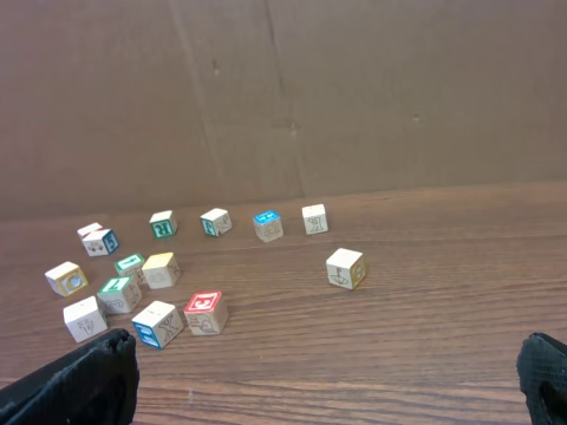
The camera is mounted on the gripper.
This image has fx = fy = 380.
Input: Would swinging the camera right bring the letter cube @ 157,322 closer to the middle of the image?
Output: no
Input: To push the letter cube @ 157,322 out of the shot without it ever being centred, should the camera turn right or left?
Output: right
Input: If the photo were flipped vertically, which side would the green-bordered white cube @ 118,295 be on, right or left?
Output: left
